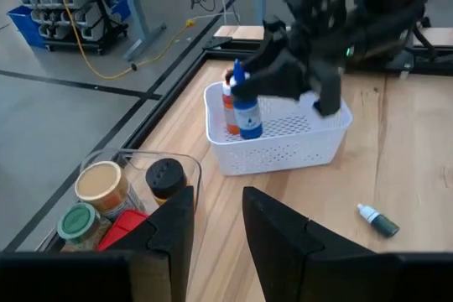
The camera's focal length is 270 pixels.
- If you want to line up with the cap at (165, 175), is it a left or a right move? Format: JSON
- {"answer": "left"}
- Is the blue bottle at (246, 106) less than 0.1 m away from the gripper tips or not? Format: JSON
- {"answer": false}
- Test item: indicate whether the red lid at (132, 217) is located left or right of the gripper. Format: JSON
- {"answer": "left"}
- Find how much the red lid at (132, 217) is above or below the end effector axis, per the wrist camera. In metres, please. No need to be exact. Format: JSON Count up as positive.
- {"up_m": -0.12}
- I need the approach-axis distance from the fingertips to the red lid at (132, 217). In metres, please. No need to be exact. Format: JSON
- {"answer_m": 0.17}
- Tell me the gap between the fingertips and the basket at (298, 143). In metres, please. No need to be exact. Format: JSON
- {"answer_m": 0.29}
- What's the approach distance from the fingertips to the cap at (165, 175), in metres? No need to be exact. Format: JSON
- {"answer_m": 0.18}
